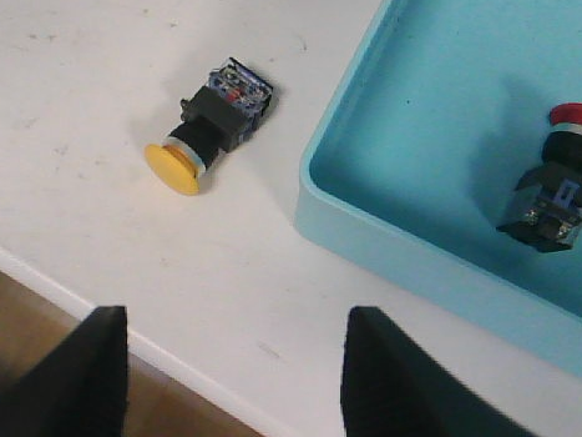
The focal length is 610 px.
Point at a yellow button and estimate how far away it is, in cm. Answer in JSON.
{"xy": [168, 164], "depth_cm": 33.5}
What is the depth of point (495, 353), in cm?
34.3
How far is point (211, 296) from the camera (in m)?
0.348
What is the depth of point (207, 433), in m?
1.172
